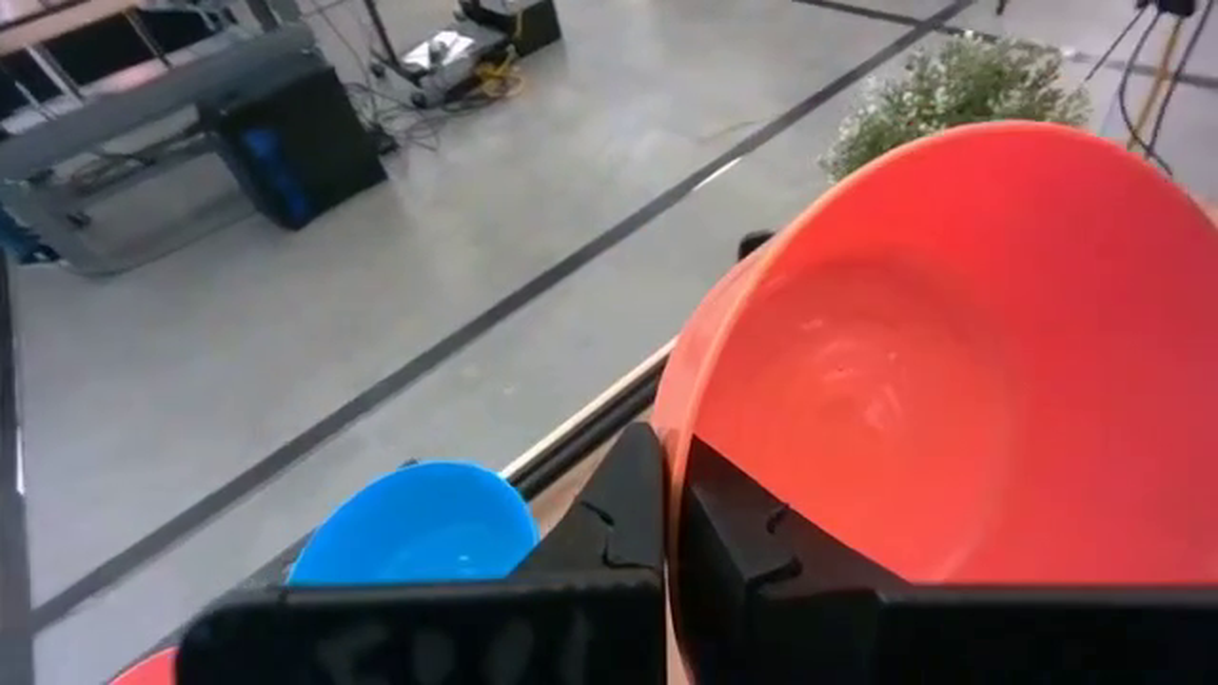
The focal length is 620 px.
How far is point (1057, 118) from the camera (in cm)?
42.3
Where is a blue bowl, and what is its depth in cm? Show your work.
Position in the image: (438, 524)
Edge pixels: (322, 526), (531, 518)
Apparent size = √((531 − 322)² + (526 − 518)²) = 209 px
Physical size ≈ 9.8 cm
Distance from the camera = focal length × physical size ÷ apparent size = 620 × 9.8 ÷ 209 = 29.1 cm
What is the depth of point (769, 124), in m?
2.402
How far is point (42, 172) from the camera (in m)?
2.425
